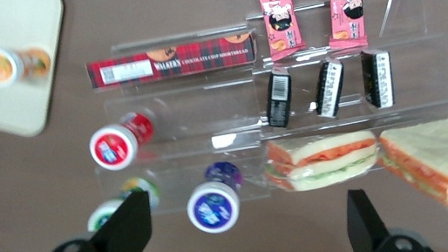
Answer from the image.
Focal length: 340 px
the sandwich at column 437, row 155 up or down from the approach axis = down
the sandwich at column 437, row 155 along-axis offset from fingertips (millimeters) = 208
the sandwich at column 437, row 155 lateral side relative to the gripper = right
